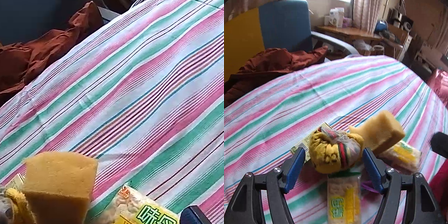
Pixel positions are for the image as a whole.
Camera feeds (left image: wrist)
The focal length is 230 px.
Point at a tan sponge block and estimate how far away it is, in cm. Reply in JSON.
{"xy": [61, 190], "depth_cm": 15.7}
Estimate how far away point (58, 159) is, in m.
0.17
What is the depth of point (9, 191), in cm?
20.5
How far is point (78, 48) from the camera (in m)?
0.39
